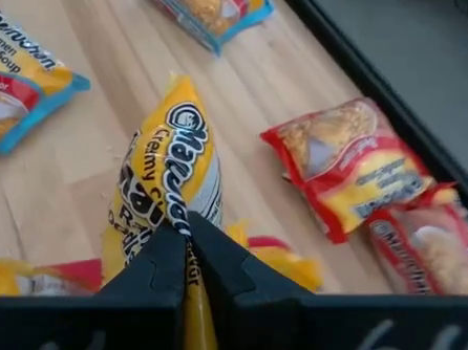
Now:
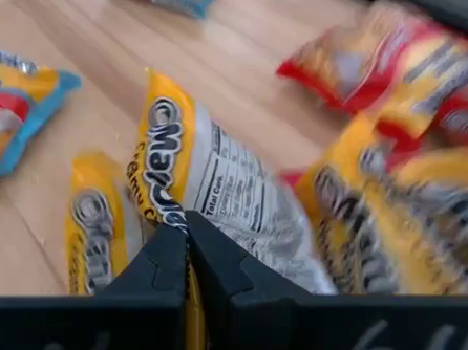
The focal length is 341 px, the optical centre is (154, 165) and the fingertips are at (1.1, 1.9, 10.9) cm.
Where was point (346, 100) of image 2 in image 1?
[308, 180]
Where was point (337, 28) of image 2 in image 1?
[322, 114]
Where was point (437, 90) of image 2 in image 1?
[375, 199]
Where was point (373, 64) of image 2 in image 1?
[338, 159]
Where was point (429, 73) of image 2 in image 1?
[376, 183]
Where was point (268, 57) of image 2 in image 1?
[261, 114]
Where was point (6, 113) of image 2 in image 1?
[16, 102]
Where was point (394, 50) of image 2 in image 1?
[358, 152]
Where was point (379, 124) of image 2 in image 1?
[324, 210]
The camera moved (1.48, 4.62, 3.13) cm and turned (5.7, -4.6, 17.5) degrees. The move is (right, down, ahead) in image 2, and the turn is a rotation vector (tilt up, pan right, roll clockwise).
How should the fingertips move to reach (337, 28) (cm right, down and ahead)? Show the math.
Match in image 1: (322, 114)
Lens distortion: small
Corrected for the turn = (322, 114) rotated by (-5.7, 4.6, -17.5) degrees = (335, 93)
Disparity in y = 93 - 28 = 65 px
Pixels from centre = 93 - 165 = -72 px
Depth = (focal length * move down - pixels from centre * move ahead) / disparity = (341 * 4.62 - (-72) * 3.13) / 65 = (1575.42 - (-225.36)) / 65 = 1800.78 / 65 = 27.7 cm
Right of the camera ~ 15.0 cm
Down from the camera ~ -11.3 cm
Offset = (right, down, depth) - fingertips = (15.0, -11.3, 27.7) - (1.1, 1.9, 10.9) = (13.9, -13.2, 16.8) cm
Is that point where the fingertips would close? no
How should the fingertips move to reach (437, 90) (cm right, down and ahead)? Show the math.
Match in image 1: (375, 199)
Lens distortion: small
Corrected for the turn = (375, 199) rotated by (-5.7, 4.6, -17.5) degrees = (422, 159)
Disparity in y = 159 - 90 = 69 px
Pixels from centre = 159 - 165 = -6 px
Depth = (focal length * move down - pixels from centre * move ahead) / disparity = (341 * 4.62 - (-6) * 3.13) / 69 = (1575.42 - (-18.78)) / 69 = 1594.2 / 69 = 23.1 cm
Right of the camera ~ 19.4 cm
Down from the camera ~ -5.2 cm
Offset = (right, down, depth) - fingertips = (19.4, -5.2, 23.1) - (1.1, 1.9, 10.9) = (18.3, -7.1, 12.2) cm
Is that point where the fingertips would close? no
